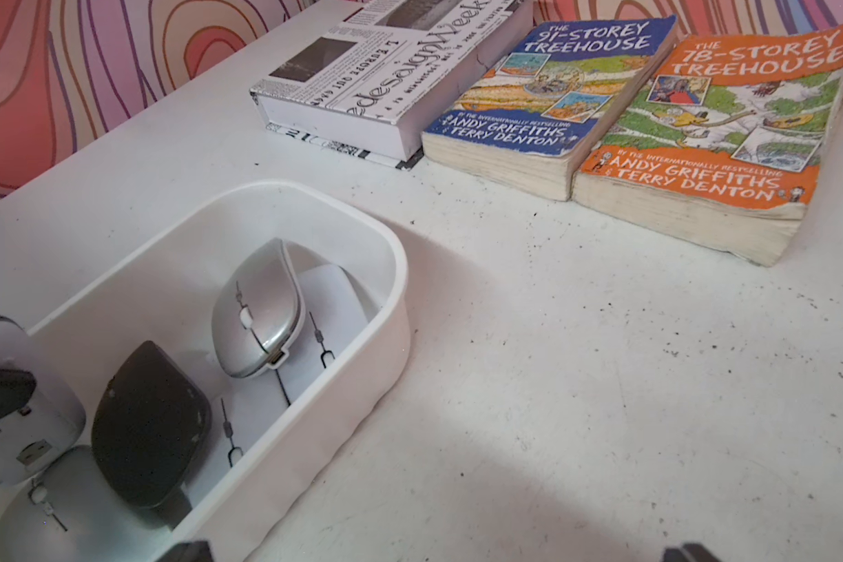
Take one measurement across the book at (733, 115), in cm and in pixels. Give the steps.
True size ≈ 13.5 cm
Endpoints: (647, 81), (824, 152)
Size in pixels = √((824 − 647)² + (152 − 81)²) = 191 px
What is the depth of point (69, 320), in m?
0.268
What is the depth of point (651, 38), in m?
0.383
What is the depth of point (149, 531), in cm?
22.3
